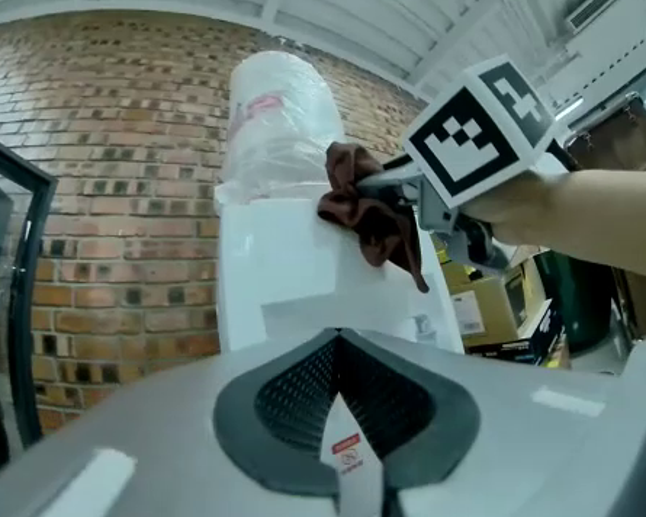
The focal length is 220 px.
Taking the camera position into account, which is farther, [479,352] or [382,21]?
[382,21]

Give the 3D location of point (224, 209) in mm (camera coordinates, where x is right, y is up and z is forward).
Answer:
(-93, 43, 193)

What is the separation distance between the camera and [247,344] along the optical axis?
0.169 metres

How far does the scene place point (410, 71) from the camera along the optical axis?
71.30 inches

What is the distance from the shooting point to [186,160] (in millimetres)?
585

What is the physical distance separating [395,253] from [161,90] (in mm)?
1006

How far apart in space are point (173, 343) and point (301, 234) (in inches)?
18.73

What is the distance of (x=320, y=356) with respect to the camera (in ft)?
0.311

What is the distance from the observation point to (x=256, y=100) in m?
0.327

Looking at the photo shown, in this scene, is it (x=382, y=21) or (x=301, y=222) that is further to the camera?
(x=382, y=21)

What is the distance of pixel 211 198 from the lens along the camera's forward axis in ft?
1.960

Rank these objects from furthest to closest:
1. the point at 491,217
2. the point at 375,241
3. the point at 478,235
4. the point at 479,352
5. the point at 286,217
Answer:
the point at 479,352 → the point at 375,241 → the point at 286,217 → the point at 478,235 → the point at 491,217

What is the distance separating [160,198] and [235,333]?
0.574 metres

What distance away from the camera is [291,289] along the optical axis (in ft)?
0.638

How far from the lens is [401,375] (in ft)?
0.232

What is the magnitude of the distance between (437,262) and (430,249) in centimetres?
2.3

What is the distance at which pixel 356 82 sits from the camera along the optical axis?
124.2 centimetres

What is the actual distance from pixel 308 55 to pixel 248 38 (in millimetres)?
416

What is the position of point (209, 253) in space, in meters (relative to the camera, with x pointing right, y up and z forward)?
(-0.304, 0.007, 0.561)

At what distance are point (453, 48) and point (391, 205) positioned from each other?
276.0 centimetres

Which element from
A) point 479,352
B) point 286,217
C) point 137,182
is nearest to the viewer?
point 286,217

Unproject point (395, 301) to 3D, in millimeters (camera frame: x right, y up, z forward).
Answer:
(95, -59, 285)
